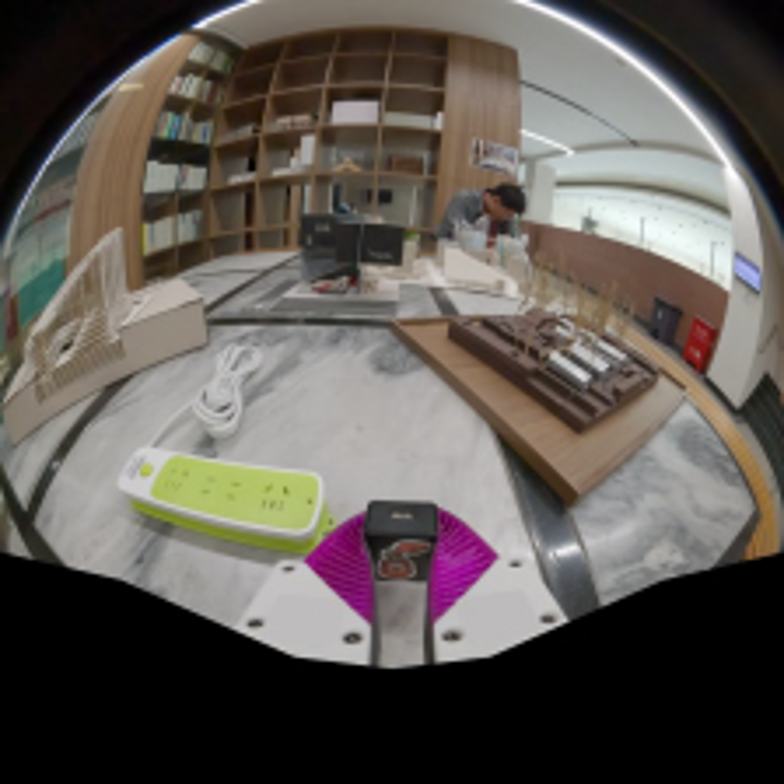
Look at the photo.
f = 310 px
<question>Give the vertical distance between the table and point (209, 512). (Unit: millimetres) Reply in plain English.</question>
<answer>Point (209, 512) is 30 mm above the table.</answer>
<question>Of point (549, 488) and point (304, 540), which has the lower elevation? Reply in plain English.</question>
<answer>Of point (549, 488) and point (304, 540), point (549, 488) is lower.</answer>
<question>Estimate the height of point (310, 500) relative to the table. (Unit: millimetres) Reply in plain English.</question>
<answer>Relative to the table, the height of point (310, 500) is 30 mm.</answer>
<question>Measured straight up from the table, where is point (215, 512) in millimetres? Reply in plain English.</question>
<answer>Relative to the table, the height of point (215, 512) is 30 mm.</answer>
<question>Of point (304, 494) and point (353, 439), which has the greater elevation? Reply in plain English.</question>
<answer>Of point (304, 494) and point (353, 439), point (304, 494) is higher.</answer>
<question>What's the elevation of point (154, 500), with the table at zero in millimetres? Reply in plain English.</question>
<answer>Point (154, 500) is 30 mm above the table.</answer>
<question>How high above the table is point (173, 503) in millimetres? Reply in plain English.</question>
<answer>Point (173, 503) is 30 mm above the table.</answer>
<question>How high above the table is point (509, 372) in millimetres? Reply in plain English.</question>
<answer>Point (509, 372) is 17 mm above the table.</answer>
